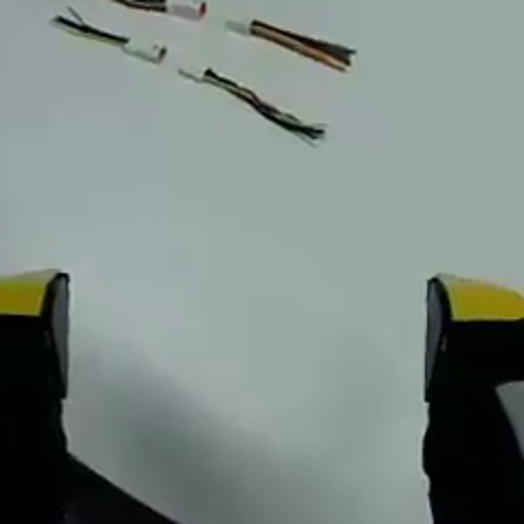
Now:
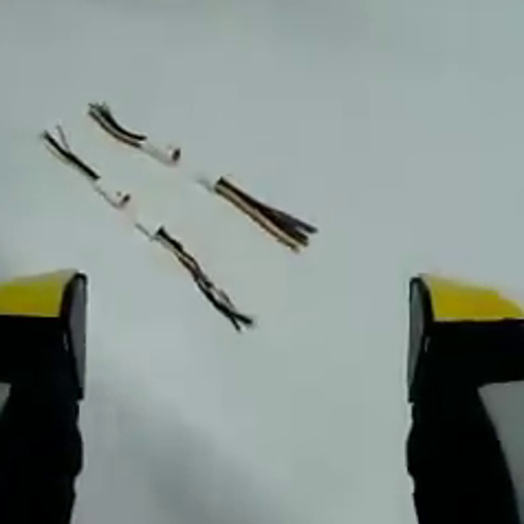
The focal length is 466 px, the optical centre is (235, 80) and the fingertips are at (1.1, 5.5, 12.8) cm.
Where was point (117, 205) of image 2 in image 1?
[154, 59]
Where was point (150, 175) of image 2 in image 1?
[179, 30]
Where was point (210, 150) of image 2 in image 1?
[232, 3]
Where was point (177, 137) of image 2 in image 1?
out of view
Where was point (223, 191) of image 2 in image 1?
[259, 31]
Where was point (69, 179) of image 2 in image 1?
[95, 47]
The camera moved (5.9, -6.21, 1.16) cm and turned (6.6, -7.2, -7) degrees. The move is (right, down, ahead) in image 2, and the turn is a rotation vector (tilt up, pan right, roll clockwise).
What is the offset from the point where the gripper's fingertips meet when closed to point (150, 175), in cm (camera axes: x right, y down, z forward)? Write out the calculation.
Match in image 1: (179, 30)
Lens distortion: small
Without the rotation = (179, 30) rotated by (-6.6, 7.2, 7) degrees = (241, 81)
Disparity in y = 81 − 175 = -94 px
Pixels from centre = 81 − 80 = 1 px
Depth = (focal length × move down − pixels from centre × move ahead) / disparity = (466 × (-6.21) − 1 × 1.16) / (-94) = (-2893.86 − 1.16) / (-94) = -2895.02 / (-94) = 30.8 cm
Right of the camera ≈ -5.7 cm
Down from the camera ≈ 6.4 cm
From the fingertips = (right, down, depth) − fingertips = (-5.7, 6.4, 30.8) − (1.1, 5.5, 12.8) = (-6.8, 0.9, 18.0) cm
Between the fingers? no
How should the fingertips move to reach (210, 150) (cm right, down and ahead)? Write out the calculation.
Match in image 1: (232, 3)
Lens distortion: small
Without the rotation = (232, 3) rotated by (-6.6, 7.2, 7) degrees = (297, 61)
Disparity in y = 61 − 150 = -89 px
Pixels from centre = 61 − 80 = -19 px
Depth = (focal length × move down − pixels from centre × move ahead) / disparity = (466 × (-6.21) − (-19) × 1.16) / (-89) = (-2893.86 − (-22.04)) / (-89) = -2871.82 / (-89) = 32.3 cm
Right of the camera = (x − centre x) × depth / focal length = (210 − 235) × 32.3 / 466 = -1.7 cm
Down from the camera = (y − centre y) × depth / focal length = (150 − 80) × 32.3 / 466 = 4.9 cm
From the fingertips = (right, down, depth) − fingertips = (-1.7, 4.9, 32.3) − (1.1, 5.5, 12.8) = (-2.8, -0.6, 19.5) cm
Between the fingers? no
